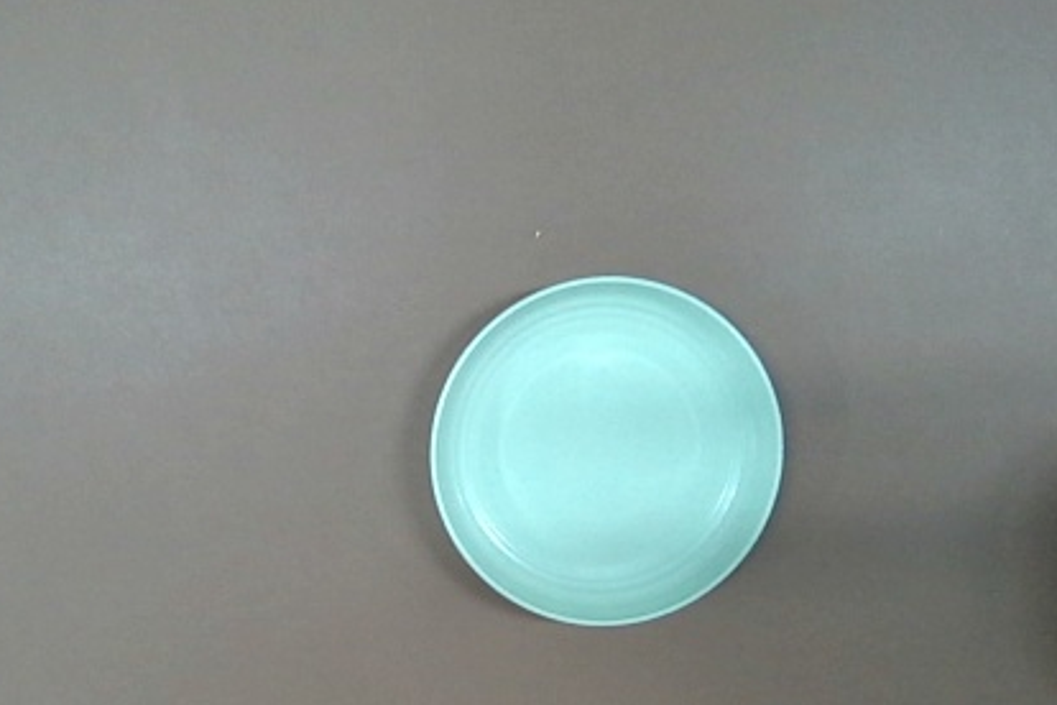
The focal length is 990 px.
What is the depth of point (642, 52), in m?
0.51
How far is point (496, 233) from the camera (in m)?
0.53
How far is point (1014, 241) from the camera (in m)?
0.51
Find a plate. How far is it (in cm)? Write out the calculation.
Pixel: (608, 417)
Endpoints: (481, 576), (731, 327)
Apparent span = sqrt((731 - 481)^2 + (576 - 327)^2) = 353 px
Real span ≈ 18.5 cm
Depth = focal length * real span / apparent span = 990 * 18.5 / 353 = 51.9 cm
